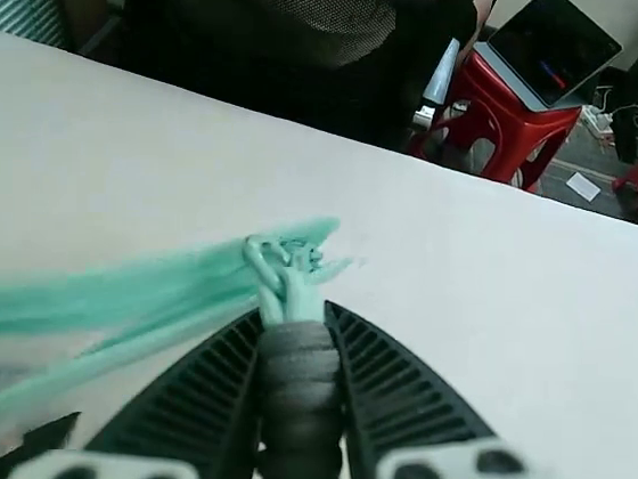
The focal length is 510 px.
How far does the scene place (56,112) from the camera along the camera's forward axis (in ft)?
1.52

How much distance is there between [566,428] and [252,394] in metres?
0.38

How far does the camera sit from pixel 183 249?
0.41 metres

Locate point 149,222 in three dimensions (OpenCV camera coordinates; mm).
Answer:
(-136, -13, 417)

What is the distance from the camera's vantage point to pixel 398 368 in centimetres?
10.7

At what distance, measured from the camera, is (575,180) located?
1995mm

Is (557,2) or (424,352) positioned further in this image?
(557,2)

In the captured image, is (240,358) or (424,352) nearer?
(240,358)

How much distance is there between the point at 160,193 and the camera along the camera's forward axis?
437 mm

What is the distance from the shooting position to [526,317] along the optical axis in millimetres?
456

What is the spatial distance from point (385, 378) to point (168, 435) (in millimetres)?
42

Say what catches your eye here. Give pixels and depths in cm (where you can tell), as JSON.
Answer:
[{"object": "teal zip strip", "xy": [107, 298]}, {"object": "red stool", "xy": [506, 115], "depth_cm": 136.9}]

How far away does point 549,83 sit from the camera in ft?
4.52

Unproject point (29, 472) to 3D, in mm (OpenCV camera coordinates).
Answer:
(-42, 34, 76)

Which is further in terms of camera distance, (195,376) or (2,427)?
(2,427)

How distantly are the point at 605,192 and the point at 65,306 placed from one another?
6.909 feet

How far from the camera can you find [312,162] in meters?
0.50

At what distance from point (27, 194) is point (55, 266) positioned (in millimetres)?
72
